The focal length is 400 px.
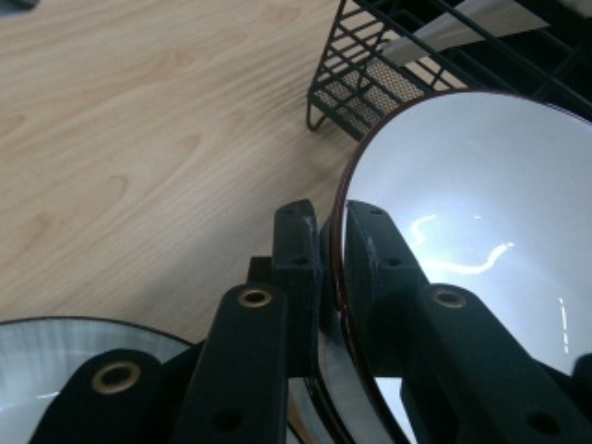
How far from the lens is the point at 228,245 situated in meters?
0.204

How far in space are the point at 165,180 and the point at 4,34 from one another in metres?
0.142

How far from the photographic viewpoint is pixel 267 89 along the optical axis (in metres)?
0.273

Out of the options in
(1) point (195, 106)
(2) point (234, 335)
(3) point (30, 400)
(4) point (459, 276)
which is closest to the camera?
(2) point (234, 335)

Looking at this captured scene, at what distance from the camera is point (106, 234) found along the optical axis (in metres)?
0.190

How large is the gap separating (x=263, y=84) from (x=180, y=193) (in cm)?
10.8

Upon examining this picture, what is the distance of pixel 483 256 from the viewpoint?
17.5 centimetres

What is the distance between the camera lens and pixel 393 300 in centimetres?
7.6

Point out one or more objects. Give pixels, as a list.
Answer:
- bowl (509, 222)

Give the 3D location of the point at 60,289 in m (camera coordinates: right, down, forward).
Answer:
(-0.102, 0.029, 0.171)

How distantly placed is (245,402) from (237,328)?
0.050 feet

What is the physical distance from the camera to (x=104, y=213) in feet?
0.640

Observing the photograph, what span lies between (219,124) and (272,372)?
211 mm

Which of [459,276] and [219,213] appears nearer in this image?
[459,276]

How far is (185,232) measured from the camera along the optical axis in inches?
7.93

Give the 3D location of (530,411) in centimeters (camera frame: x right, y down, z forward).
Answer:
(2.8, 2.3, 4.8)

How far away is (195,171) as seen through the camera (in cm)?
22.2

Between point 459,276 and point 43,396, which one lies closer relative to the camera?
point 43,396
